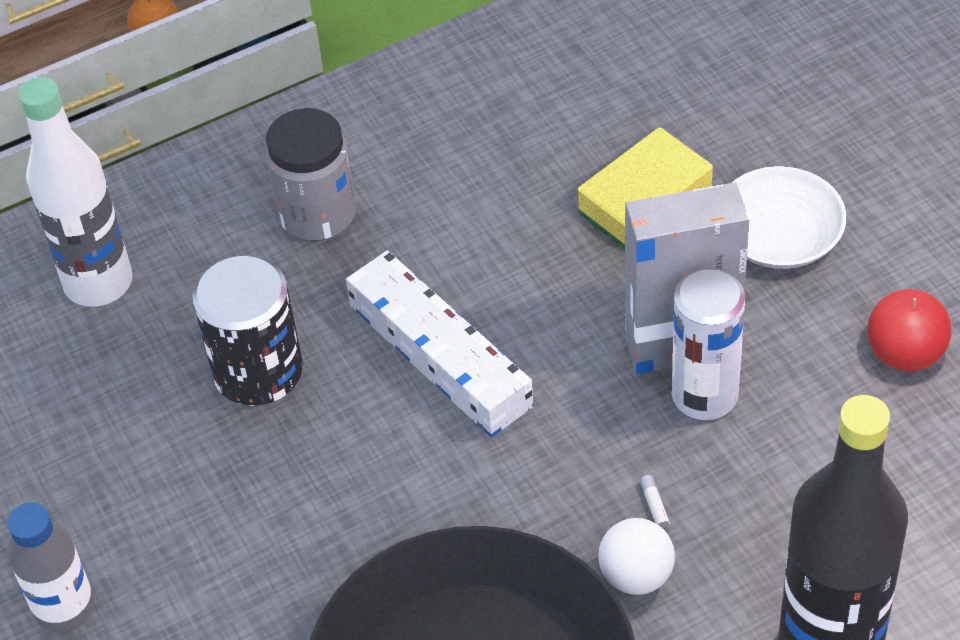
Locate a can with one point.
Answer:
[248,330]

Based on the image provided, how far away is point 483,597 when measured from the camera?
1.613 meters

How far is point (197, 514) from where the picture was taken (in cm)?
167.7

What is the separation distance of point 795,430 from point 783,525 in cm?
8.9

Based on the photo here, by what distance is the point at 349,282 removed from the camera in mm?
1761

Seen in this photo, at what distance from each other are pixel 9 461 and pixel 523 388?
16.37 inches

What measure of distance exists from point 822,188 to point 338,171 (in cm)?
40.8

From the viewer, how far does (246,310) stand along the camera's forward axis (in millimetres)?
1657

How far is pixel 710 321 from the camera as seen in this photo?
1.599 meters

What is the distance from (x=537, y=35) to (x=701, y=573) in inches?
23.07

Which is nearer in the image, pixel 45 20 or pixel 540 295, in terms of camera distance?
pixel 540 295

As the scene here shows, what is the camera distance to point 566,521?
5.427 feet

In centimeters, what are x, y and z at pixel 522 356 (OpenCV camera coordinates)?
(3.5, 3.0, 175.2)

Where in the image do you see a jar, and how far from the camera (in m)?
[310,174], 1.770 m

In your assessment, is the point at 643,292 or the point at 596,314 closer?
the point at 643,292

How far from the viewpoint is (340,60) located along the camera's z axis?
327.4 cm

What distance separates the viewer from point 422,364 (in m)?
1.734

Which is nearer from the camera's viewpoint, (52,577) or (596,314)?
(52,577)

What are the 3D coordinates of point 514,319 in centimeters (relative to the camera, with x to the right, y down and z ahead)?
(2.9, 0.0, 177.6)
